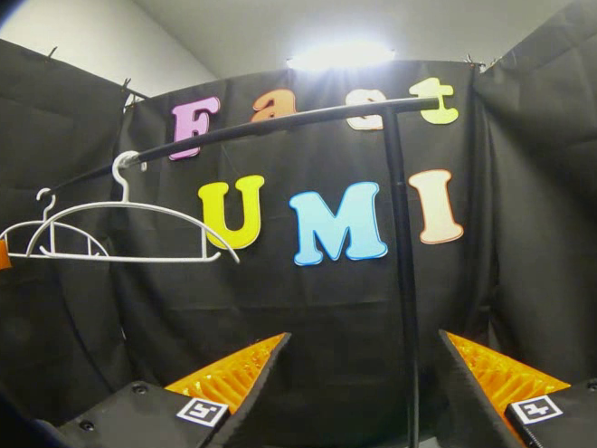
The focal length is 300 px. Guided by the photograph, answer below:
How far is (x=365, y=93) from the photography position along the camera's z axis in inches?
43.79

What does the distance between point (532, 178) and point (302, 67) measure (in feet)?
3.791

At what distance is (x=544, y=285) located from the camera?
595 mm

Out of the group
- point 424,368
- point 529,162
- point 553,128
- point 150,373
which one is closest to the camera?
point 553,128

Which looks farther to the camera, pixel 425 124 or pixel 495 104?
pixel 425 124

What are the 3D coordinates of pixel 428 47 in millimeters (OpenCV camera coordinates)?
(1278, -2194, 2374)

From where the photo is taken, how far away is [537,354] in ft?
1.835

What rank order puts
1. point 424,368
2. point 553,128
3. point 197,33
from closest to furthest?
point 553,128 → point 424,368 → point 197,33

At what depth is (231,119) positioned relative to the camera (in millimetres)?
1228

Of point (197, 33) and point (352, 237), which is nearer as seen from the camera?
point (352, 237)

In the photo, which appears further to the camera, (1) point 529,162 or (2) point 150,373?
(2) point 150,373

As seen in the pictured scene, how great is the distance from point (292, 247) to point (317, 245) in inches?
3.68

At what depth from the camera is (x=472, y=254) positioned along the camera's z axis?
0.885 m

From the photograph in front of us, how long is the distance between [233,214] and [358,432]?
1.141 meters

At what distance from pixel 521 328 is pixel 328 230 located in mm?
771

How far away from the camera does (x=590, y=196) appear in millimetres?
438

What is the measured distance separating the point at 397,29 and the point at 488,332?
3031 mm

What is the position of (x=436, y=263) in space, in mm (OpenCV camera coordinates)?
(470, 162, 916)

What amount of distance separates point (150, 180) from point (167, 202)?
0.179 m

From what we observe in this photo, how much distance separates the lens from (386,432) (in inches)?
34.24

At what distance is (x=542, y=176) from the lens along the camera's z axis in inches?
24.54

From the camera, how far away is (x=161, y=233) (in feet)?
3.983

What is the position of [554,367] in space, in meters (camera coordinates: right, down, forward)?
(0.682, 0.492, 0.483)
